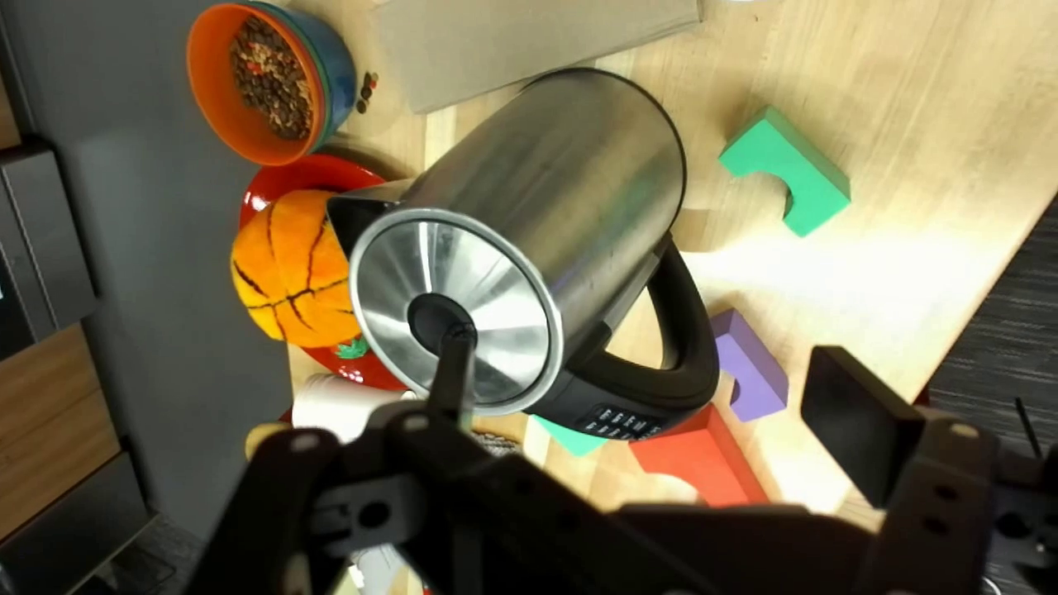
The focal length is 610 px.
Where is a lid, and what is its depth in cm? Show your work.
Pixel: (442, 278)
Edges: (363, 232), (546, 389)
Apparent size = sqrt((546 - 363)^2 + (389 - 232)^2) = 241 px
Physical size ≈ 11.3 cm
Depth = focal length * physical size / apparent size = 610 * 11.3 / 241 = 28.6 cm
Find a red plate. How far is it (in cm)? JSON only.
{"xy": [321, 172], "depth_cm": 53.2}
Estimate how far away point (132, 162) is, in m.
2.08
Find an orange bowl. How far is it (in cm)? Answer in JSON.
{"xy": [236, 121], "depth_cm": 50.5}
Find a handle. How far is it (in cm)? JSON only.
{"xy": [681, 385], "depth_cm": 33.4}
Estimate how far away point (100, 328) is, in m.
2.69
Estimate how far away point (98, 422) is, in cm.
282.9
